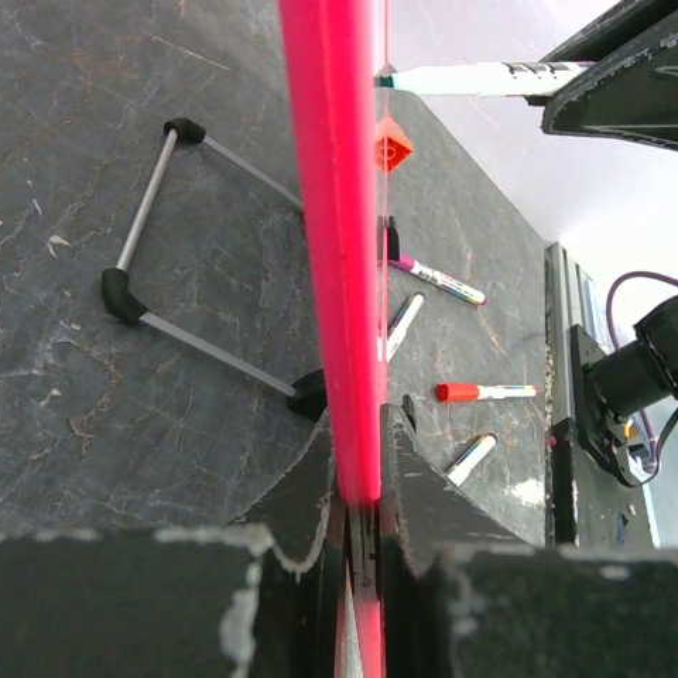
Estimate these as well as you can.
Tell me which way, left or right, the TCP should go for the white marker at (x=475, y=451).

Right.

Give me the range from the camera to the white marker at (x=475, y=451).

About 39.2 centimeters.

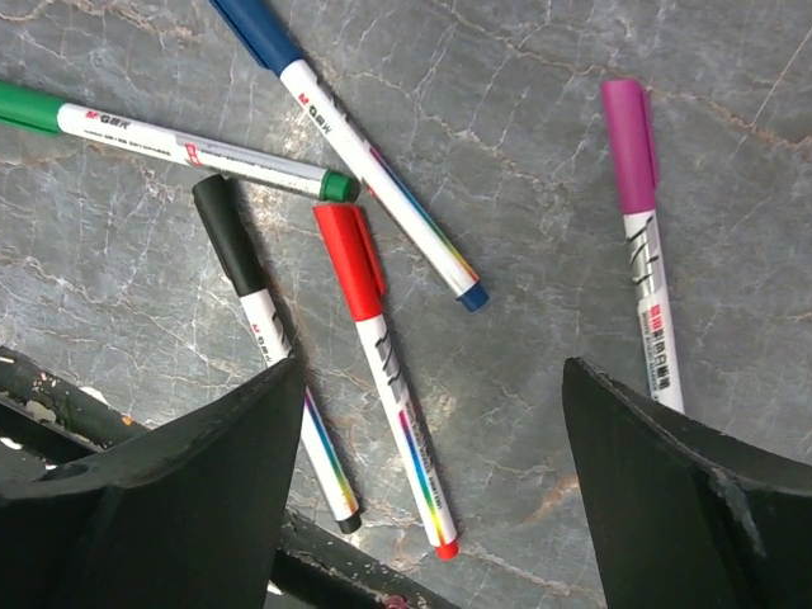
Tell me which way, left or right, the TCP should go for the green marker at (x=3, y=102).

Left.

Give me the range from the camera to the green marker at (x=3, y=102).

About 18.5 centimeters.

